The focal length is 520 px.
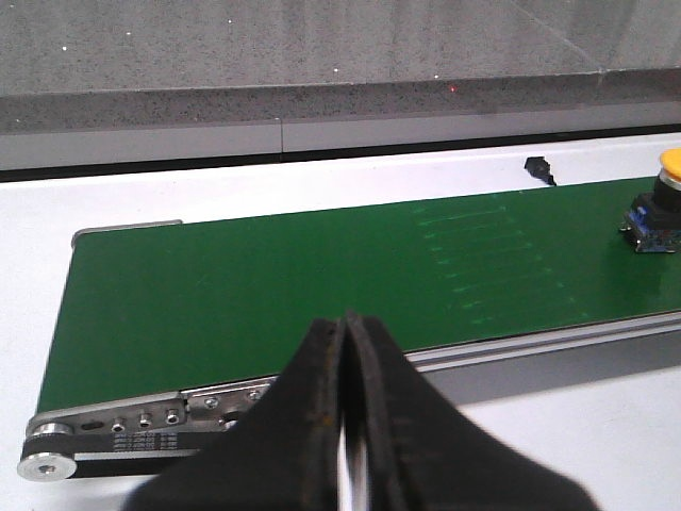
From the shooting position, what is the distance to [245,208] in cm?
53.2

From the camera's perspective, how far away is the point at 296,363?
0.094 metres

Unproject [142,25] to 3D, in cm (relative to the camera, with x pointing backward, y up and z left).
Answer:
(-63.9, 25.1, 24.2)

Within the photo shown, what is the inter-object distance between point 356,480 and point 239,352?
8.97 inches

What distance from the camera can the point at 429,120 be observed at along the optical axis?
621 mm

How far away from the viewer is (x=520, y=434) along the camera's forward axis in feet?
1.165

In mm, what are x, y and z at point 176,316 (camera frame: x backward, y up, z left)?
(-337, -55, 106)

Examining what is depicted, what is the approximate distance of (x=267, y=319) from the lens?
0.339m

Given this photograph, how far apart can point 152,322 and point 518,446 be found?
25.2 centimetres

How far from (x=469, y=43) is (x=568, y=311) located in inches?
15.76

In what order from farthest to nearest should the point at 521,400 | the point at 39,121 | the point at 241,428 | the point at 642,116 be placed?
the point at 642,116, the point at 39,121, the point at 521,400, the point at 241,428

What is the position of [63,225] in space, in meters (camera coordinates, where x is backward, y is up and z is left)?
(-0.499, 0.006, 0.264)

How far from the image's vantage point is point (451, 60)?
1.957 feet

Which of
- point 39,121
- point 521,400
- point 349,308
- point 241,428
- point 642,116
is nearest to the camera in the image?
point 241,428

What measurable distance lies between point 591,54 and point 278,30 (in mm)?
376

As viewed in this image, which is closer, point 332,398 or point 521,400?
point 332,398

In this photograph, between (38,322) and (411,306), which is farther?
(38,322)

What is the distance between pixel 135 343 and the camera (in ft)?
1.048

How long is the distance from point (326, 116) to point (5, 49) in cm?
35.5

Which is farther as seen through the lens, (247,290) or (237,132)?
(237,132)

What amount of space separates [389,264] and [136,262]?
18.1 cm

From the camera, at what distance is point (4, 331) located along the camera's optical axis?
0.402 m

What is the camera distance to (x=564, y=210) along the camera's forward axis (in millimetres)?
439
